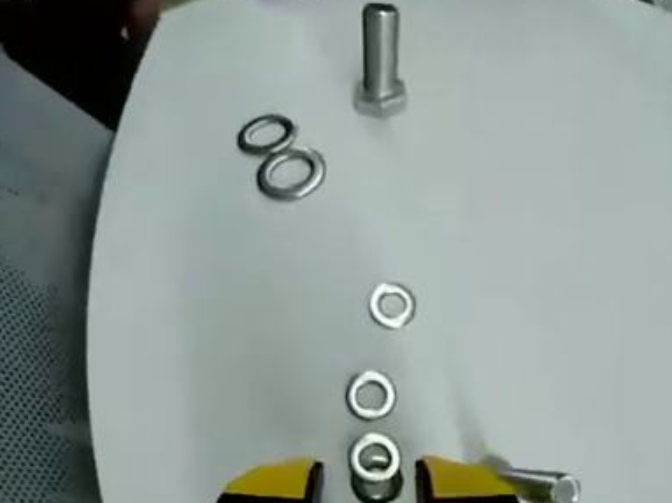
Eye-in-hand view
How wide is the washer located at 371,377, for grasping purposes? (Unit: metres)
0.018 meters
